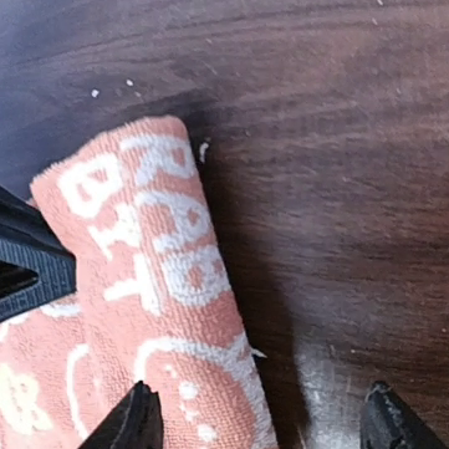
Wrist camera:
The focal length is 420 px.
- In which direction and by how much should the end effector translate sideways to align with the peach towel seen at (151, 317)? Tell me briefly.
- Something like 3.1 centimeters to the left.
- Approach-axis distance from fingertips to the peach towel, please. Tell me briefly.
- Close to 2.6 centimeters.
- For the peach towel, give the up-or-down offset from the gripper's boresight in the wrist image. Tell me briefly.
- 0.5 centimeters up in the wrist view.
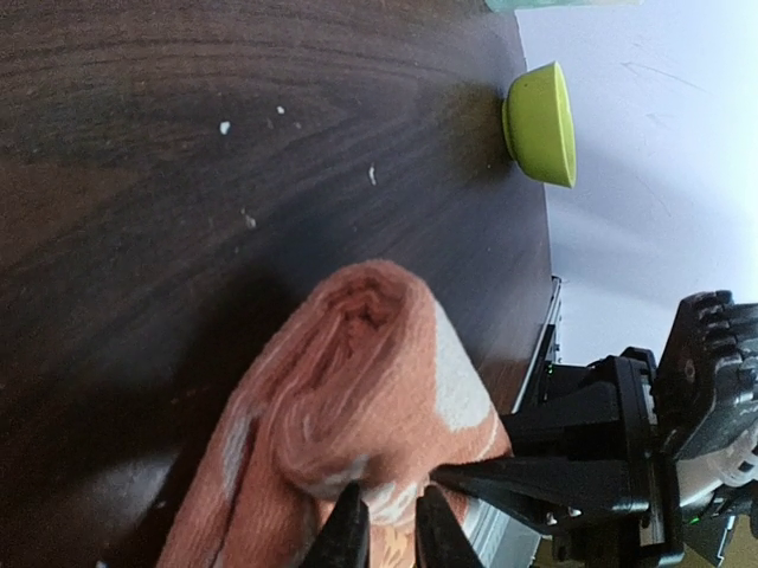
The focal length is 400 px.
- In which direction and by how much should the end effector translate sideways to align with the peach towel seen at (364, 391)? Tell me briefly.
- Something like 0.6 centimeters to the left.
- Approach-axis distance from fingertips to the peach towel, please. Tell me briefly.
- Close to 0.5 centimeters.
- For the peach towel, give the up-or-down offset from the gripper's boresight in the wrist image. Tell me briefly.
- 3.3 centimeters up in the wrist view.
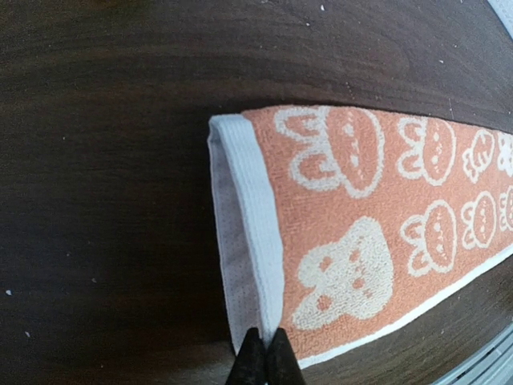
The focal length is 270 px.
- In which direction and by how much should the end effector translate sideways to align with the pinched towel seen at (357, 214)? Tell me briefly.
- Something like 4.6 centimeters to the right.
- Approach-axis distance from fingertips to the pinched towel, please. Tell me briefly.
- Close to 5.3 centimeters.
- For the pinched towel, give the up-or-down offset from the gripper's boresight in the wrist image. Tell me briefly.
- 2.6 centimeters up in the wrist view.
